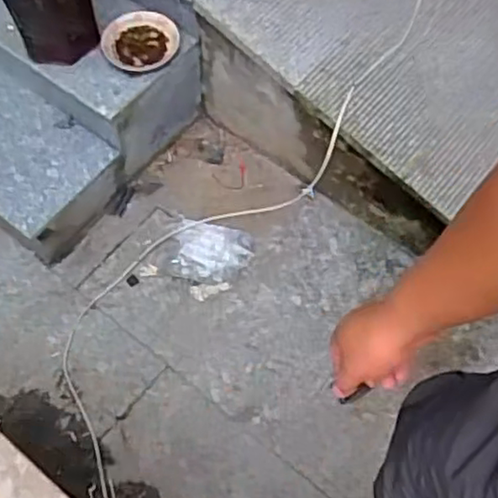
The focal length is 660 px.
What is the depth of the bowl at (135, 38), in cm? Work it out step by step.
Edge pixels: (100, 42), (180, 42)
True size ≈ 20.3 cm
Size in the image = 180 - 100 = 80 px
Depth = focal length × true size / size in the image = 660 × 20.3 / 80 = 167.5 cm
